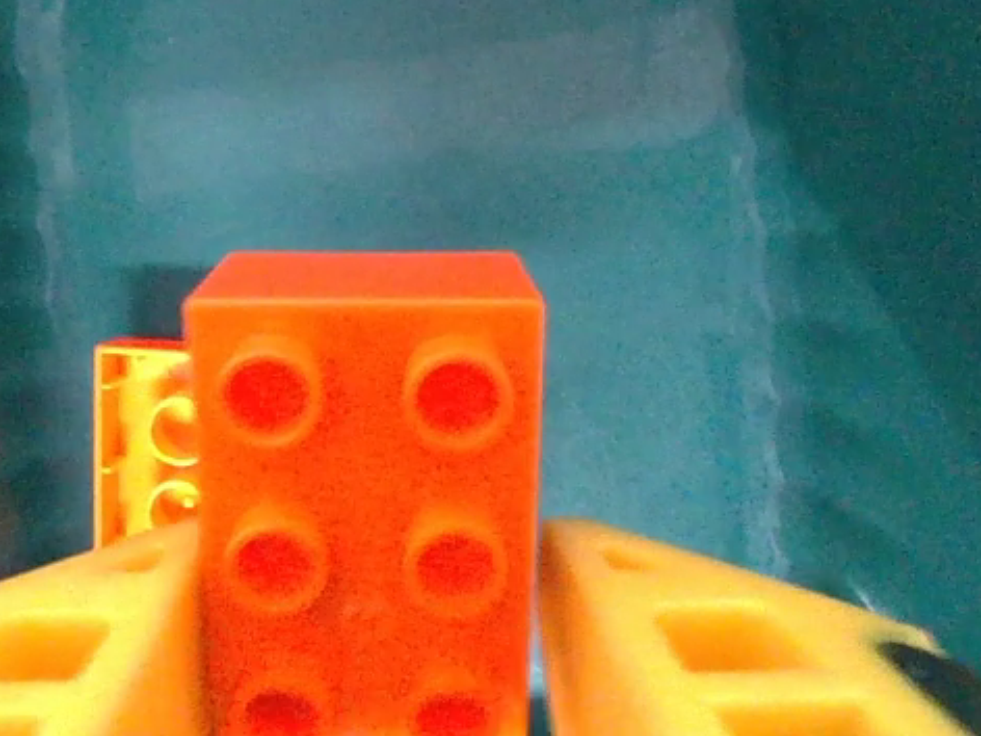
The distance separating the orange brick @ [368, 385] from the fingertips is 30 mm.
